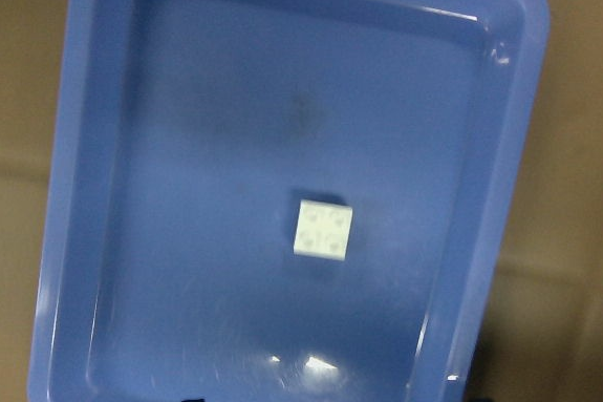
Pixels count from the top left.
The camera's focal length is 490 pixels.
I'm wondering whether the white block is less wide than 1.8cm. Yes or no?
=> no
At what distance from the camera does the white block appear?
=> Roughly 30.1cm.
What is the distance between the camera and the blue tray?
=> Roughly 30.9cm.
